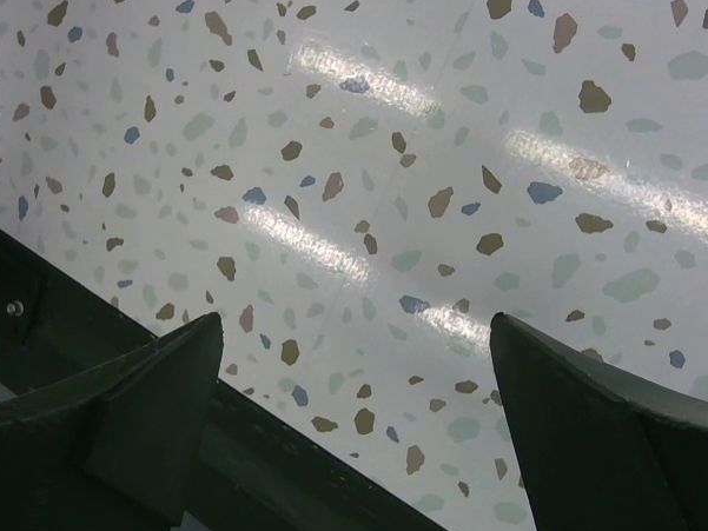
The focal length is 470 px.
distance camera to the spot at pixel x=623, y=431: 0.074 m
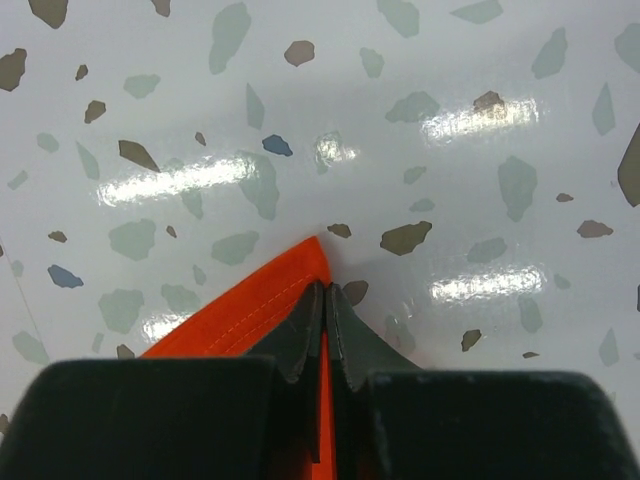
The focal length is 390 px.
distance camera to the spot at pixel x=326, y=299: 0.127 m
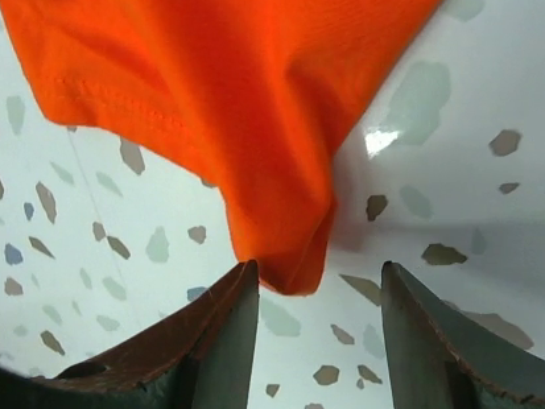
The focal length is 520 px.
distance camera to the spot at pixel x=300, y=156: 0.150 m
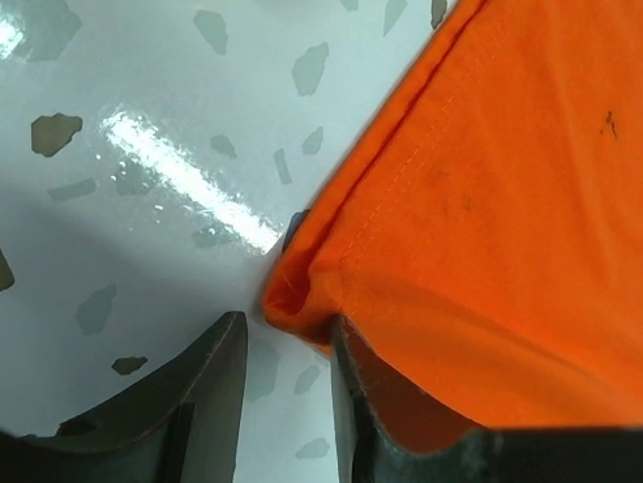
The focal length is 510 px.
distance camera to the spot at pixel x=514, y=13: 0.186 m
